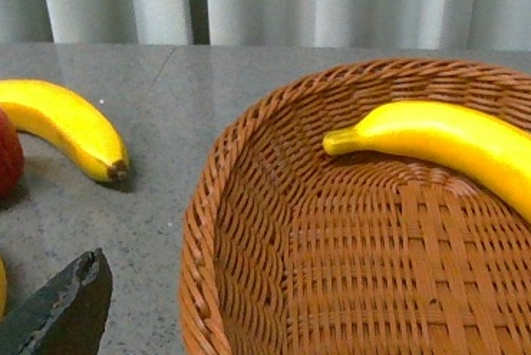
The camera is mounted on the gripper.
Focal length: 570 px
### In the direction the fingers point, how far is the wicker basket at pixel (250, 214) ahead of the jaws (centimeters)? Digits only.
17.0

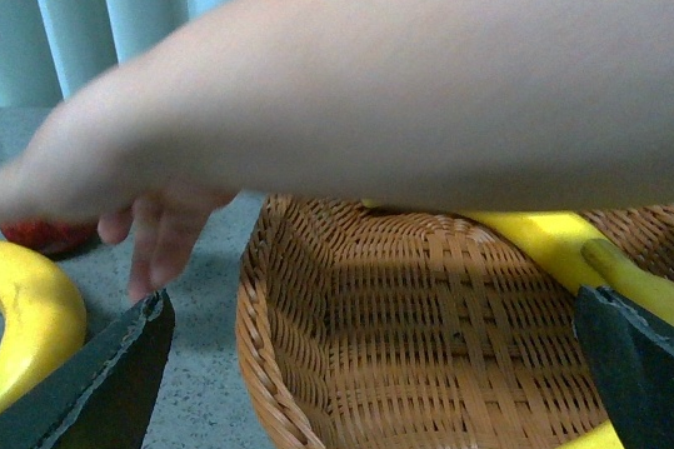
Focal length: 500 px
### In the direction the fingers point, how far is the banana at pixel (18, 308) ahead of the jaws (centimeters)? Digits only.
12.6

